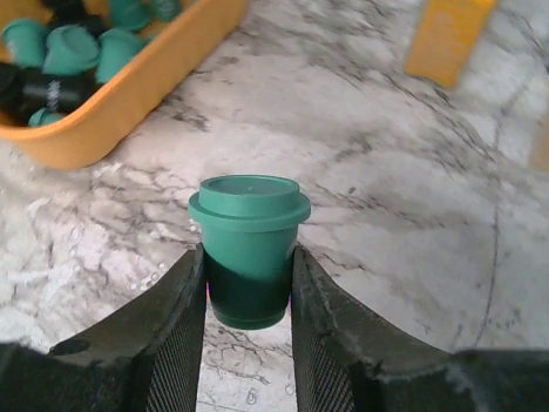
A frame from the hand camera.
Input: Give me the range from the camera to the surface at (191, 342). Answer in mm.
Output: 91
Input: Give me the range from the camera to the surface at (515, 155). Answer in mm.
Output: 326
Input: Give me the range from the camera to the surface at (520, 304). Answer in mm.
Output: 281
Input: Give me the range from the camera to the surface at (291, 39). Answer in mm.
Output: 379
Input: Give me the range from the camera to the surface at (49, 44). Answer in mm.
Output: 321
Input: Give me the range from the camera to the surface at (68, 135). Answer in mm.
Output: 278
